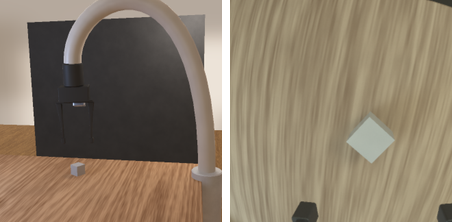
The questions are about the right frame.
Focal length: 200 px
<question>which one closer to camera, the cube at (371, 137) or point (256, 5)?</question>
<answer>The cube at (371, 137) is in front.</answer>
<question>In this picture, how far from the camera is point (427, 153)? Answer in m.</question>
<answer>0.200 meters.</answer>
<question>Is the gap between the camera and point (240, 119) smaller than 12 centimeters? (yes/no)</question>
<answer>No</answer>
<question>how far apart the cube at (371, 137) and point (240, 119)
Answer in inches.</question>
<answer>They're about 6.6 inches apart.</answer>
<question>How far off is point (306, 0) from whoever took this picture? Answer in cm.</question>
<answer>Estimated at 19.8 centimeters.</answer>
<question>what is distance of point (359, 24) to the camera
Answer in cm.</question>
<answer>It's 19.2 centimeters away.</answer>
